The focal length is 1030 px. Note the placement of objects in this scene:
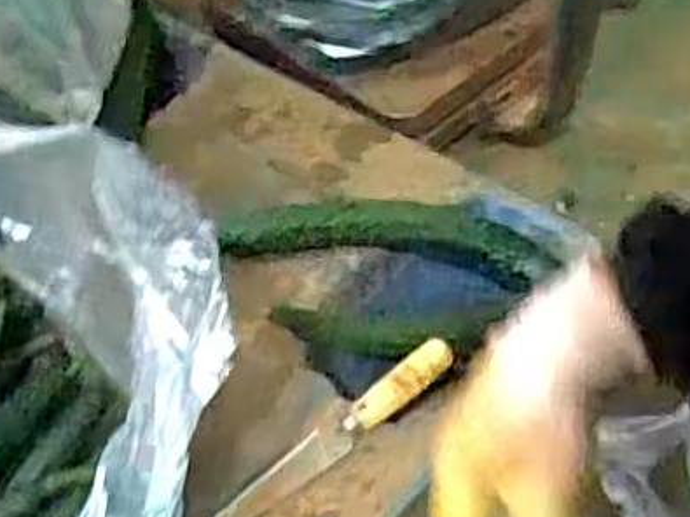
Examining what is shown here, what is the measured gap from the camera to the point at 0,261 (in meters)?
0.619

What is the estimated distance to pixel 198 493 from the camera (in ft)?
2.365

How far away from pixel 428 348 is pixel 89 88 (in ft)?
1.076

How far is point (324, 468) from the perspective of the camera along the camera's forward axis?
0.686 m

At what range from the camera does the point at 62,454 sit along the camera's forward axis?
609 millimetres

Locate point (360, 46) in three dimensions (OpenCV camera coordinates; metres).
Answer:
(0.016, -0.222, 1.093)

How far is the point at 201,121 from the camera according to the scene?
3.017 feet

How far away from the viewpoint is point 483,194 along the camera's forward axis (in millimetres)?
873

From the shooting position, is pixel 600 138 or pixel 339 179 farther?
pixel 600 138

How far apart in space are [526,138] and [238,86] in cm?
35.5

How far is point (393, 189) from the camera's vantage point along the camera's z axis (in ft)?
2.904

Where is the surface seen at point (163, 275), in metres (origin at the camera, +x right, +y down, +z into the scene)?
(-0.080, 0.007, 0.456)

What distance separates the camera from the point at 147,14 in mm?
1011

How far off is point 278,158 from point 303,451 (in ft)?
0.983

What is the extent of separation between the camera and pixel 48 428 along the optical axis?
0.609 m

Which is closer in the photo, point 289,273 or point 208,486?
point 208,486

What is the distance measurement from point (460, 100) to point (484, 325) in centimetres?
38.0

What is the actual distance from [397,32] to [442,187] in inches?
11.28

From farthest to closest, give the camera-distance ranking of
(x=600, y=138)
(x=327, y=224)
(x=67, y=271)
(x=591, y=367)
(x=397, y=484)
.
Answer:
(x=600, y=138) > (x=327, y=224) > (x=397, y=484) > (x=67, y=271) > (x=591, y=367)

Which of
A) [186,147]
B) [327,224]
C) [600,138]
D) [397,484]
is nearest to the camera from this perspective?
[397,484]

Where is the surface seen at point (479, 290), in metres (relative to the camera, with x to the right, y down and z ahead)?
(0.107, 0.026, 0.823)

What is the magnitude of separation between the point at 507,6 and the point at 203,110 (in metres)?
0.426

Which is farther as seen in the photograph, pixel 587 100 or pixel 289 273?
pixel 587 100
